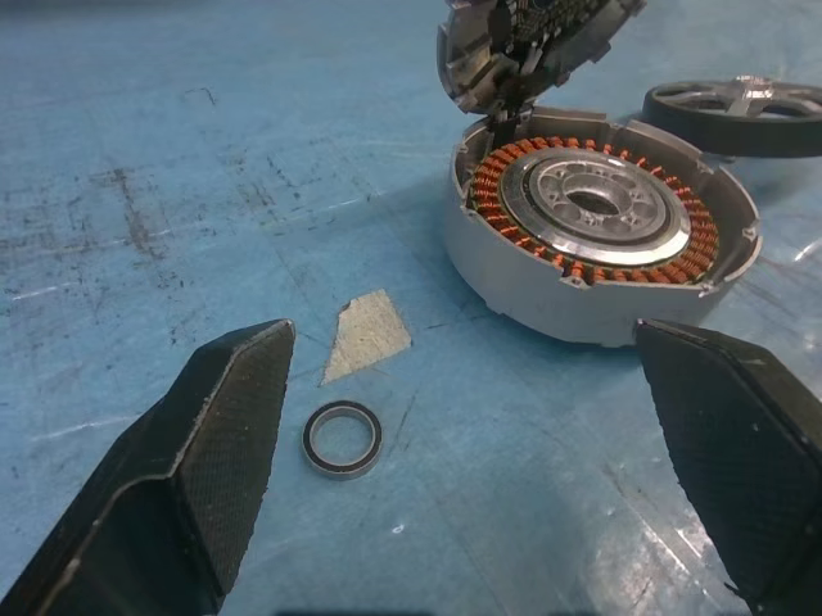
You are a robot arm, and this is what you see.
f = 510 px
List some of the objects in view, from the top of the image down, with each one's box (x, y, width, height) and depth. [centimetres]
- black wheel: [642, 77, 180, 81]; 19.8 cm
- gray motor housing: [444, 108, 318, 238]; 13.7 cm
- ball bearing ring: [302, 400, 81, 80]; 13.1 cm

